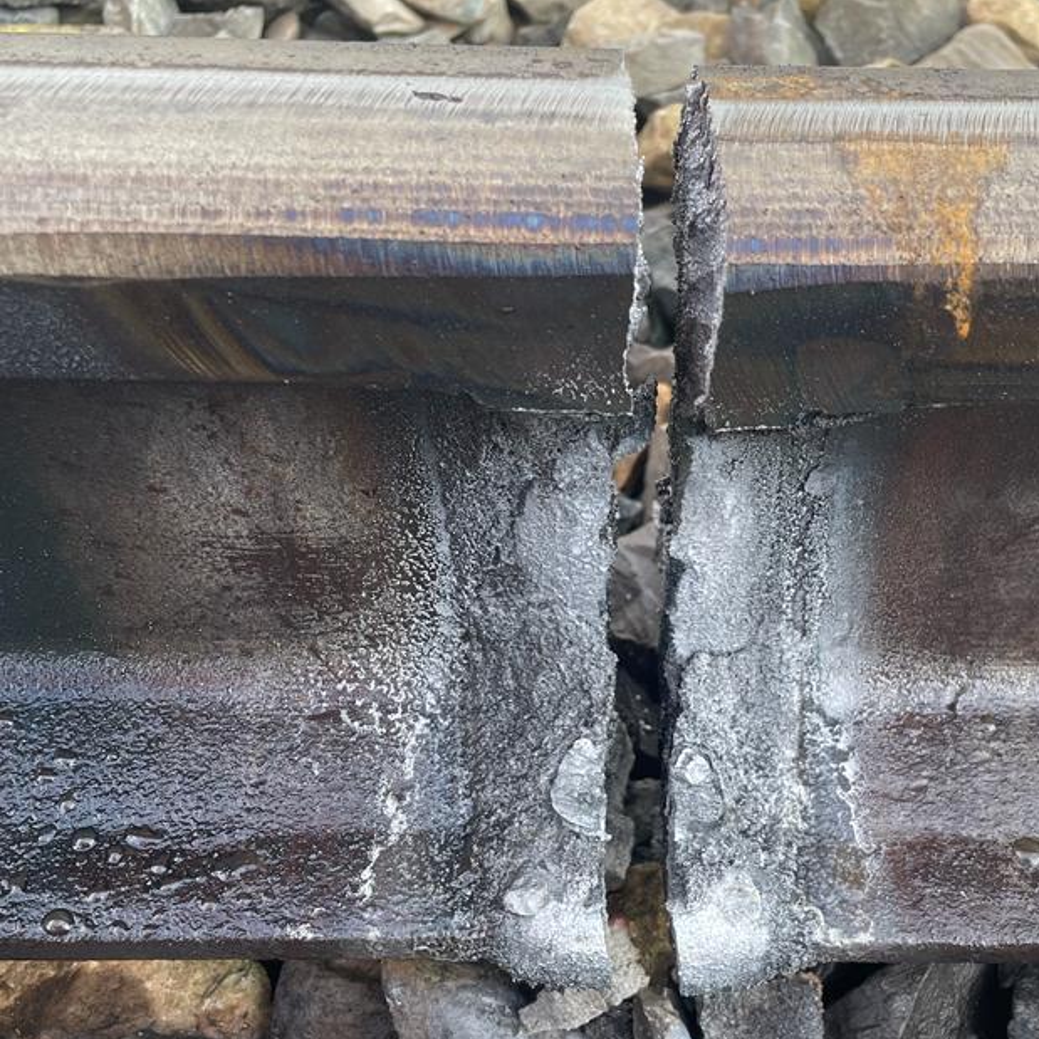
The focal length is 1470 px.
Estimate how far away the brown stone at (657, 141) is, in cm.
58.6
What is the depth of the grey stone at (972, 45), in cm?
64.1
